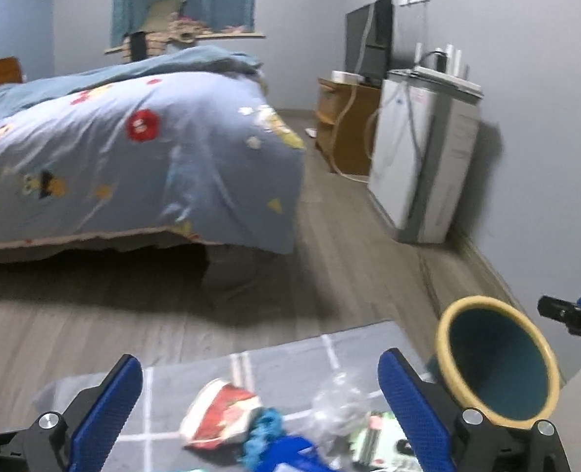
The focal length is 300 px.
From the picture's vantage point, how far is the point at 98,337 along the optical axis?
0.609 m

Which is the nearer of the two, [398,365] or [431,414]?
[431,414]

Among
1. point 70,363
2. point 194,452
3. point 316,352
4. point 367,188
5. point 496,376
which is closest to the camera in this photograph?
point 194,452

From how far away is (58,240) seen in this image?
0.631 m

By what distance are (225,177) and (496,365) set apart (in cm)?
67.9

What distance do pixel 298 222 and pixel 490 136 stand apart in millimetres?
806

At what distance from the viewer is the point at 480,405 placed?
0.932ft

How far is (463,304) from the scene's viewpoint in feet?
1.452

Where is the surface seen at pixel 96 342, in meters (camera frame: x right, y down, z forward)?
(-0.474, 0.252, 0.595)

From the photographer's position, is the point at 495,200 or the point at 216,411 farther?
the point at 495,200

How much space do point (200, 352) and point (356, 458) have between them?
46.6 cm

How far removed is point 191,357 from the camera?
0.608m

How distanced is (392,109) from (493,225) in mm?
559

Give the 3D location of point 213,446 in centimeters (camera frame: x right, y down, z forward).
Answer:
(-7.5, 21.2, 24.4)

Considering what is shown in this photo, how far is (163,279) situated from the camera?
814mm

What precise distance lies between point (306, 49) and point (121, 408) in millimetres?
3268

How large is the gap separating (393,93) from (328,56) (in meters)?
2.160

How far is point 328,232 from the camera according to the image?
43.24 inches

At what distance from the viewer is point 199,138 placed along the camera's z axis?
22.88 inches

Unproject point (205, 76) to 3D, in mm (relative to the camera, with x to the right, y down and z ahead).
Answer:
(-195, -395, 645)

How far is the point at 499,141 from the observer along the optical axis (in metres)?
0.818

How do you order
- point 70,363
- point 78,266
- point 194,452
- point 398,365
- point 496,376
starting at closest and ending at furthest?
point 398,365 → point 194,452 → point 496,376 → point 70,363 → point 78,266

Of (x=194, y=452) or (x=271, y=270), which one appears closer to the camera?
(x=194, y=452)
